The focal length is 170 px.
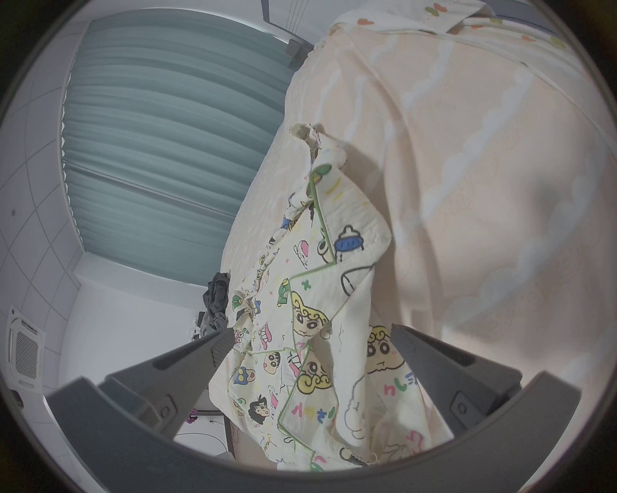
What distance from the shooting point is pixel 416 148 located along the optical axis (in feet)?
0.359

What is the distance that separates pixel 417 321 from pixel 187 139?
180.2cm

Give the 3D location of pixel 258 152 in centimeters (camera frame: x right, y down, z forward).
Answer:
(-45.5, -85.9, 135.8)

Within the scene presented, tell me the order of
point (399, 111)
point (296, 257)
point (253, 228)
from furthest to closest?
point (253, 228), point (296, 257), point (399, 111)

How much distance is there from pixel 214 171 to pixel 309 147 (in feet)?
5.176

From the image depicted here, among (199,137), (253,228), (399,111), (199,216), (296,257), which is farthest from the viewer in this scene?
(199,216)

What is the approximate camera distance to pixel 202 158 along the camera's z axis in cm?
125.6

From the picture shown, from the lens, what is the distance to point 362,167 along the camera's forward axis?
0.524 ft

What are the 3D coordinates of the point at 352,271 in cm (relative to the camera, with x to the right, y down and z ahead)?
(3.1, 1.8, 11.3)

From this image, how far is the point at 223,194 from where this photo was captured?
1577mm

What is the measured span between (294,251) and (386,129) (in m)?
0.180

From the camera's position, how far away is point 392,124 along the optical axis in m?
0.121

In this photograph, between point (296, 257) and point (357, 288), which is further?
point (296, 257)

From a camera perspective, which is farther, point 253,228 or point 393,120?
point 253,228

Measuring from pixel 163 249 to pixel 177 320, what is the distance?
1.264 meters

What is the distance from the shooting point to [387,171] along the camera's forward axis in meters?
0.128

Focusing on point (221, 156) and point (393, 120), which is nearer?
point (393, 120)

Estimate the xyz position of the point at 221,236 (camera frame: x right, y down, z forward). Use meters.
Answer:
(-1.108, -0.125, 1.991)

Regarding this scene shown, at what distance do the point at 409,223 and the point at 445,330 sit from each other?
0.265 ft

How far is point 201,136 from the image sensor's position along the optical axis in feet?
3.681

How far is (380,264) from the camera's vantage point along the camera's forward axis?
13.4 cm

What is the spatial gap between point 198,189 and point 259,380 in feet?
5.866

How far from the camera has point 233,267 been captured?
0.809m
